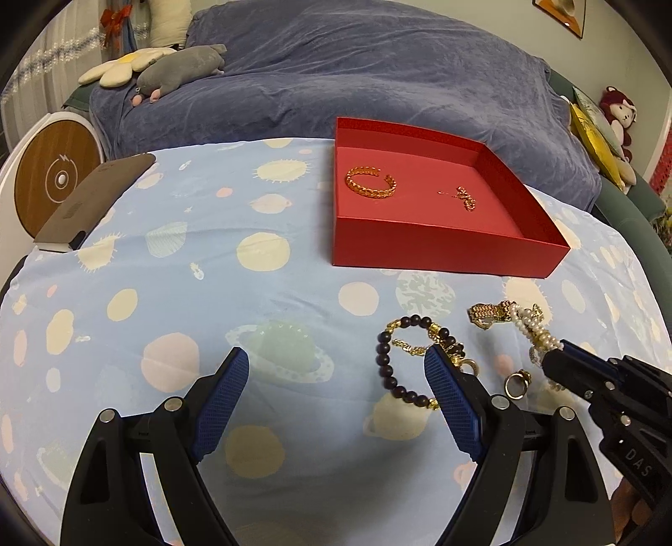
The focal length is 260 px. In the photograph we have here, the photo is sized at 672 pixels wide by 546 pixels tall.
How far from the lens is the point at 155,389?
0.131 meters

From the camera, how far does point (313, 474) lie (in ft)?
0.378

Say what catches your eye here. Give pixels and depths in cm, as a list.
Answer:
- pale blue planet-print cloth (261, 269): 19.9 cm

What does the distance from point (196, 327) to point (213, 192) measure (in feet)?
0.555

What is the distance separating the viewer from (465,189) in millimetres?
312

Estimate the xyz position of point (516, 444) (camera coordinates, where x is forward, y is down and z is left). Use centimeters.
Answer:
(4.9, 4.5, -4.9)

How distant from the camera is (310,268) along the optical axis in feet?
0.669

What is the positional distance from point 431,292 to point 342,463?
143mm

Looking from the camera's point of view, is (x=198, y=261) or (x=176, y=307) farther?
(x=198, y=261)

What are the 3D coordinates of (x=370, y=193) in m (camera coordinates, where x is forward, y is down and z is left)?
(0.270, -0.096, -0.036)

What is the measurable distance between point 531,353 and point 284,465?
0.669 feet

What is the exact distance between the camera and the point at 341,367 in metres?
0.158

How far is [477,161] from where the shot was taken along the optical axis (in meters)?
0.350

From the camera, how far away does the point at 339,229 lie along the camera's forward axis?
180 millimetres

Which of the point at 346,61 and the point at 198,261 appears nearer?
the point at 198,261

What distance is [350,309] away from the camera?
184mm

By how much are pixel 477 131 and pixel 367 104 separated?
37.0 centimetres

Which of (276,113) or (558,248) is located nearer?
(558,248)
